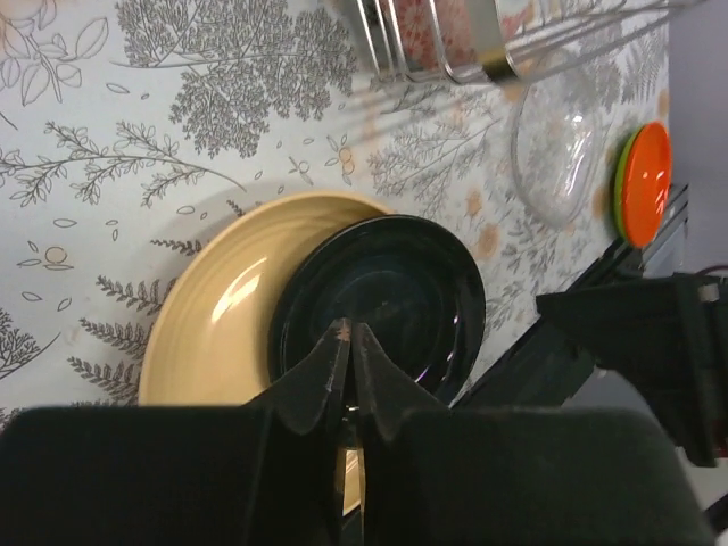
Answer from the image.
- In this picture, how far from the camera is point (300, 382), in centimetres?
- around 9.1 centimetres
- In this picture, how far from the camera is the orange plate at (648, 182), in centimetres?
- around 56.1 centimetres
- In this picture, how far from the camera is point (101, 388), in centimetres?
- around 20.5 centimetres
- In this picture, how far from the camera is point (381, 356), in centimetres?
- around 10.8 centimetres
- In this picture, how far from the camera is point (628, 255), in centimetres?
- around 58.1 centimetres
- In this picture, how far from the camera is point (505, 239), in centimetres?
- around 39.8 centimetres
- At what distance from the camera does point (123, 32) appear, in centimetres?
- around 19.0 centimetres
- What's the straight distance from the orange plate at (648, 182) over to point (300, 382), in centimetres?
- around 62.4 centimetres
